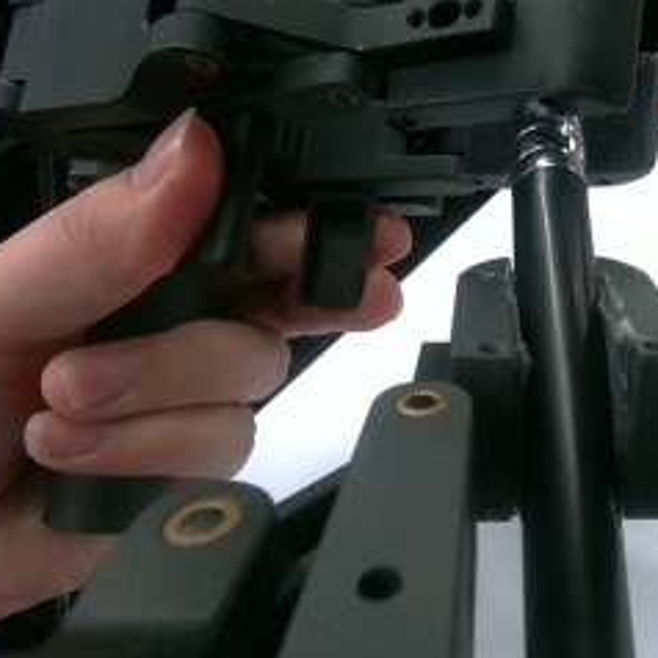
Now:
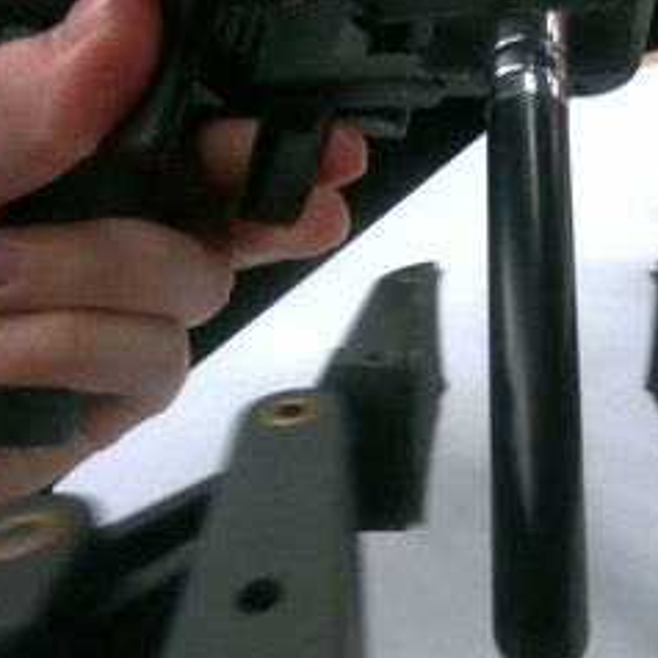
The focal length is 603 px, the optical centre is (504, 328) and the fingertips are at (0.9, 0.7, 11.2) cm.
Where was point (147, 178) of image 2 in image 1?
[208, 277]
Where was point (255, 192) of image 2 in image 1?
[311, 280]
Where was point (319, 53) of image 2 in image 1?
[360, 155]
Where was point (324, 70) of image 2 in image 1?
[366, 170]
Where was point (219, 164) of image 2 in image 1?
[272, 256]
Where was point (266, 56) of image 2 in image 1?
[308, 156]
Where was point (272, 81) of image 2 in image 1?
[316, 179]
